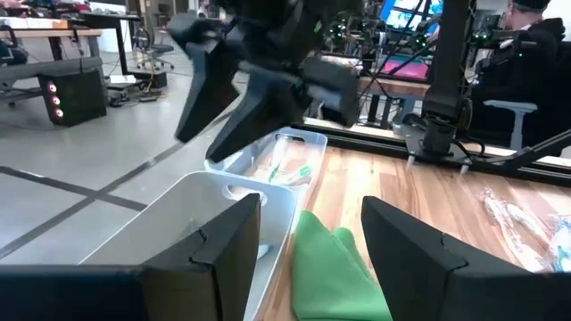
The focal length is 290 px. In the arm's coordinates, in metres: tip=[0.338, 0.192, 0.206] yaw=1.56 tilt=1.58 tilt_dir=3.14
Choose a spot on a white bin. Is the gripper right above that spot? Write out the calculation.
White bin: at (179, 214)
Spot straight below the gripper: below the picture
Gap right in the picture ≈ -0.135 m
Gap up in the picture ≈ 0.203 m
Picture right, in the arm's axes = (cos(yaw), sin(yaw)) = (cos(1.56), sin(1.56)) = (0.011, 1.000)
Picture up, in the arm's axes = (-sin(yaw), cos(yaw)) = (-1.000, 0.011)
Move = gap right · picture right + gap up · picture up = -0.135 · (0.011, 1.000) + 0.203 · (-1.000, 0.011) = (-0.204, -0.133) m
Goal = tip + move = (0.338, 0.192) + (-0.204, -0.133) = (0.134, 0.059) m
Distance to move = √((-0.204)² + (-0.133)²) = 0.244 m
Lined up (within 0.02 m)? 0.244 ≥ 0.02, so no
